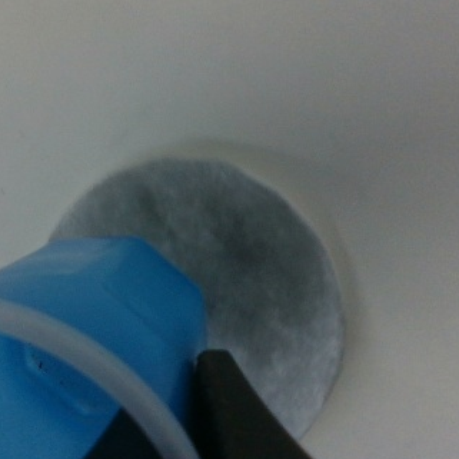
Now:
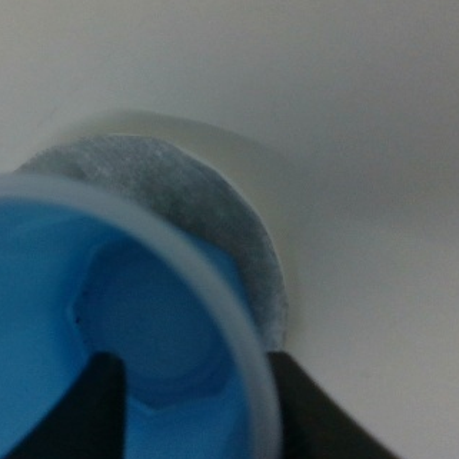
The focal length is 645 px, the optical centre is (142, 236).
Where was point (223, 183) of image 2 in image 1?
[285, 205]
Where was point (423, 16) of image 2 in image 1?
out of view
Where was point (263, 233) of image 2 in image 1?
[323, 253]
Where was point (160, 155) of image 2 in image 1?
[225, 177]
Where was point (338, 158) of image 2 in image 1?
[396, 182]
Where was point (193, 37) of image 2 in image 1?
[257, 68]
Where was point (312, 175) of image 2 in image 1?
[371, 198]
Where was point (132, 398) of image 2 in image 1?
hidden
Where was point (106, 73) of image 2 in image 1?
[174, 101]
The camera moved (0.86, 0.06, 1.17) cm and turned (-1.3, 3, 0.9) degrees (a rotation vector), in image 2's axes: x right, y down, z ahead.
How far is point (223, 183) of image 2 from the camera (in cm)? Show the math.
Match in image 1: (285, 205)
Lens distortion: small
With the camera's turn undone = (285, 205) rotated by (1.3, -3, -0.9) degrees = (250, 189)
Parallax in x = 250 - 223 = 27 px
Pixels from centre = 250 - 142 = 108 px
Depth = (focal length × move right - pixels from centre × move ahead) / parallax = (645 × 0.86 - 108 × 1.17) / 27 = (554.7 - 126.36) / 27 = 428.34 / 27 = 15.9 cm
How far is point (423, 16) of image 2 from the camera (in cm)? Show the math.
Match in image 1: out of view, so can't triangulate
Depth ≈ 15.9 cm
